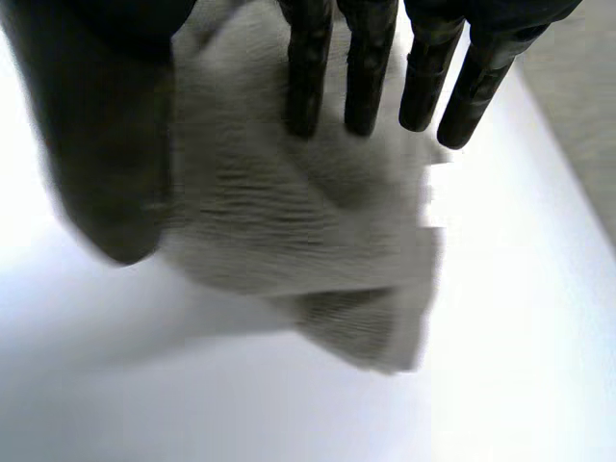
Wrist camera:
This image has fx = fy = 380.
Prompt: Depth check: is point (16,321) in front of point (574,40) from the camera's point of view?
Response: Yes.

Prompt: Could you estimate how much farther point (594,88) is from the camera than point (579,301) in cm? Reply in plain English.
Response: Looks like 18.4 centimetres.

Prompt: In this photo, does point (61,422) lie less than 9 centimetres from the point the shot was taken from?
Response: No.

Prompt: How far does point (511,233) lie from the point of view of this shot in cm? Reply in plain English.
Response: It's 41.3 centimetres away.

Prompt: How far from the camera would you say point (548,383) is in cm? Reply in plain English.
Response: It's about 33.6 centimetres away.

